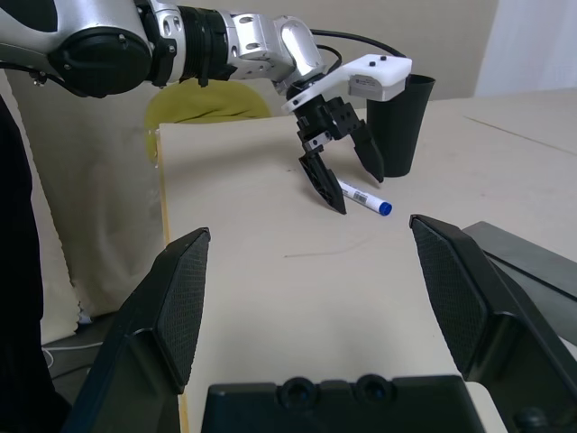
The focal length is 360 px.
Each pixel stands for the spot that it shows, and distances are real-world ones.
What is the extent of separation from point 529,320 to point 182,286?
3.34 inches

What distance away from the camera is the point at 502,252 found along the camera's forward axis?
11.04 inches

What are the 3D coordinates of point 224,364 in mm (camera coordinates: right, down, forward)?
(-38, 95, 225)

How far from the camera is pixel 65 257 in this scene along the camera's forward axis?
46.49 inches

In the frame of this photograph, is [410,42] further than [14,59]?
Yes

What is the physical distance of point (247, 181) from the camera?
460mm

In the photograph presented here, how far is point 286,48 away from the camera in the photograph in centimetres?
37.0

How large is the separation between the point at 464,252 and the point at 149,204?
1231mm

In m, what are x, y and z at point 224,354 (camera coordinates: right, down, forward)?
(-0.039, 0.091, 0.232)

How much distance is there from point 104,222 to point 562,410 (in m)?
1.294

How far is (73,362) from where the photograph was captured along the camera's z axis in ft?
3.754

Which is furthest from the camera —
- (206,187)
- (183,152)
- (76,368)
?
(76,368)

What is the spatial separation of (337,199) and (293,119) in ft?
1.205

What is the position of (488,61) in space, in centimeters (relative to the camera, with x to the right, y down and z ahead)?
(77.2, -58.5, 132.5)

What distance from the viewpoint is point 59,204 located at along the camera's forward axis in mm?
1107

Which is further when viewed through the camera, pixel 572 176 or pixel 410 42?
pixel 410 42

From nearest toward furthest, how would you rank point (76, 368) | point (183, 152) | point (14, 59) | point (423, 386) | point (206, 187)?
point (423, 386)
point (14, 59)
point (206, 187)
point (183, 152)
point (76, 368)

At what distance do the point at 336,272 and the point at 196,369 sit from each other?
137 mm

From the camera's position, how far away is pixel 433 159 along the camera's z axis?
52.3cm

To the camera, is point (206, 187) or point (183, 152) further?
point (183, 152)

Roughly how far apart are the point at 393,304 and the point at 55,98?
107.5 cm

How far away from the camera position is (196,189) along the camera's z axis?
44.2cm

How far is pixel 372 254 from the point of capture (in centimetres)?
32.4
